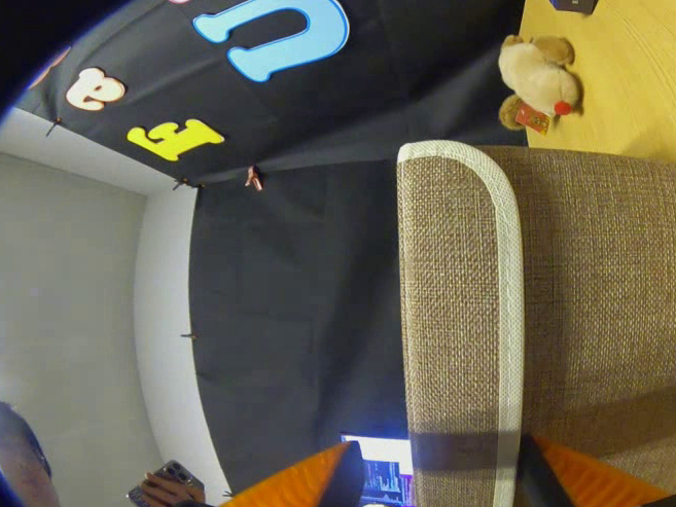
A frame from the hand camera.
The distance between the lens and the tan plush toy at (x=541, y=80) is 0.267 metres.
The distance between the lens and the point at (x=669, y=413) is 0.077 metres.
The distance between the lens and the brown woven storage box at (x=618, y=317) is 0.096 metres.
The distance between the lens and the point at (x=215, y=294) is 1.386 metres.
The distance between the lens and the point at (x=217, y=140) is 1.159 metres.
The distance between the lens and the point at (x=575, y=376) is 0.101 metres.
